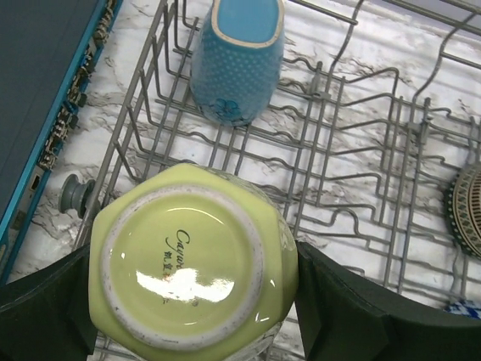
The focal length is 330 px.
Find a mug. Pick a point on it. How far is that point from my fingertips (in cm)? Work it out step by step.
Where the fingertips would meet: pixel (199, 250), depth ≈ 14.9 cm
Mug: pixel (193, 276), depth ≈ 9.9 cm
Ahead = object depth − fingertip depth = 9.9 − 14.9 = -5.0 cm
Right of the fingertips ≈ 0.0 cm
Down from the fingertips ≈ 0.1 cm
Total distance = √(ahead² + right² + down²) = √((-5.0)² + 0.0² + 0.1²) = 5.0 cm
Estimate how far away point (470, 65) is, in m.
0.396
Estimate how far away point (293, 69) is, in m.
0.364
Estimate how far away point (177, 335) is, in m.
0.093
